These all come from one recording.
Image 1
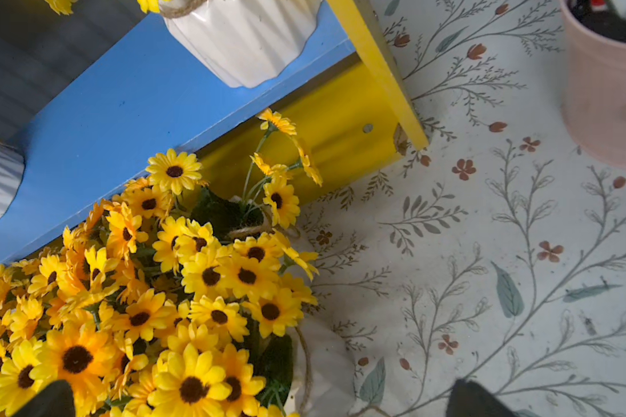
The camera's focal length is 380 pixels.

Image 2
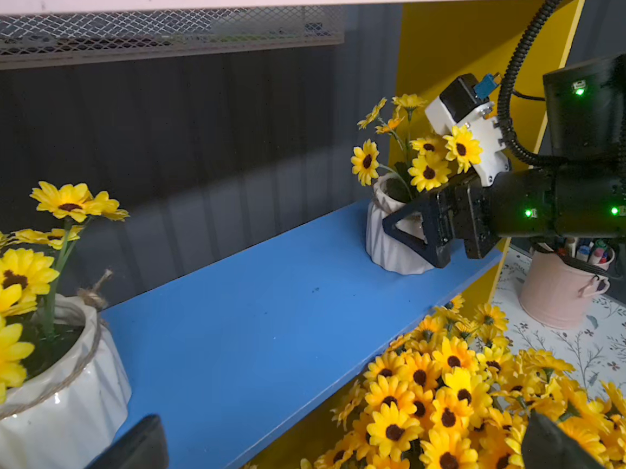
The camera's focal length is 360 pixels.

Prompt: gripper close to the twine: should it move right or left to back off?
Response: Right

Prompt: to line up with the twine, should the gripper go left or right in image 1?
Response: Left

